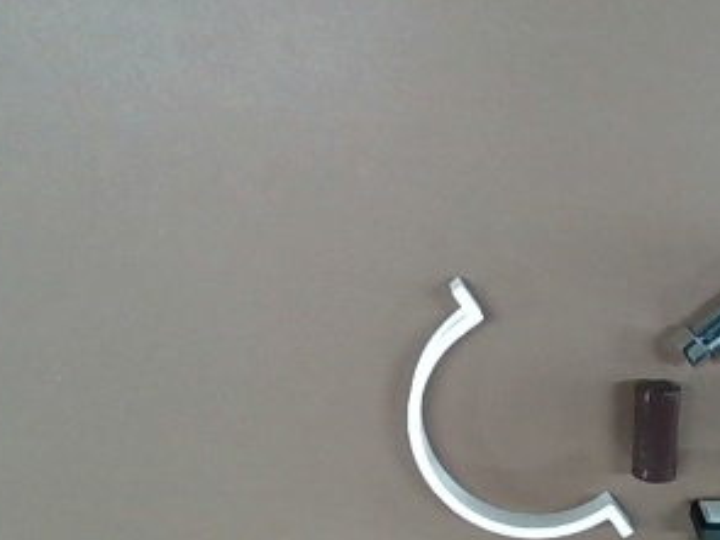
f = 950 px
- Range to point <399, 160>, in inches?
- 23.3 inches.
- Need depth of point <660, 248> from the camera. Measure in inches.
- 22.9 inches.
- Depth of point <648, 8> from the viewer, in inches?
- 22.0 inches.
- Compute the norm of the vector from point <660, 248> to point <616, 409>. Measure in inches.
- 4.3 inches.
